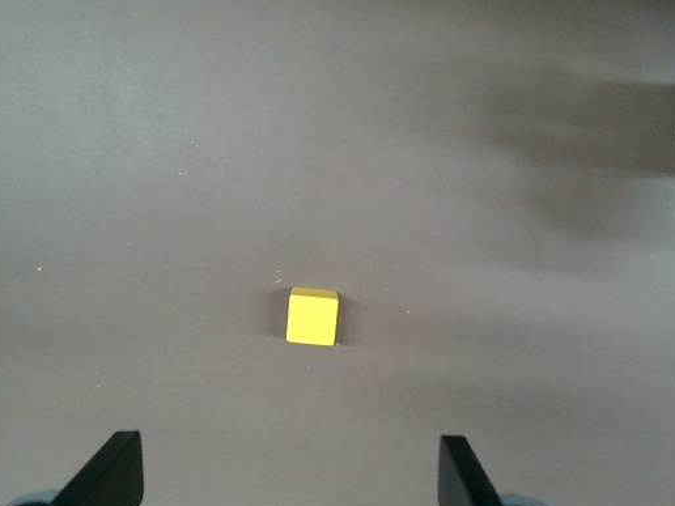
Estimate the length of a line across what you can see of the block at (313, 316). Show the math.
Actual size ≈ 5.3 cm
Opposite edges: (287, 314), (339, 318)
Apparent size = √((339 − 287)² + (318 − 314)²) = 52 px
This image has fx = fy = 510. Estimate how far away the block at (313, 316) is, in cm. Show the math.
Distance from the camera = focal length × actual size ÷ apparent size = 510 × 5.3 ÷ 52 = 52.0 cm
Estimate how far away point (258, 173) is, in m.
0.54
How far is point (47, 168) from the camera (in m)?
0.54
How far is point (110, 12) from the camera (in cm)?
52.2
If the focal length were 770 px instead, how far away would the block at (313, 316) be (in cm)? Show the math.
Distance from the camera = focal length × actual size ÷ apparent size = 770 × 5.3 ÷ 52 = 78.5 cm
